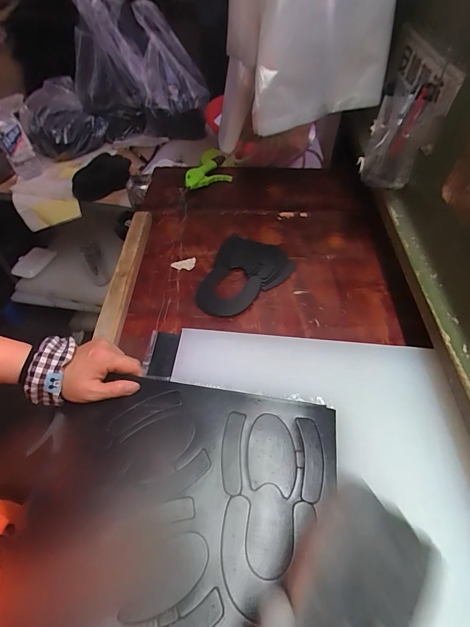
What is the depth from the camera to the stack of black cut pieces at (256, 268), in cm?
59.8
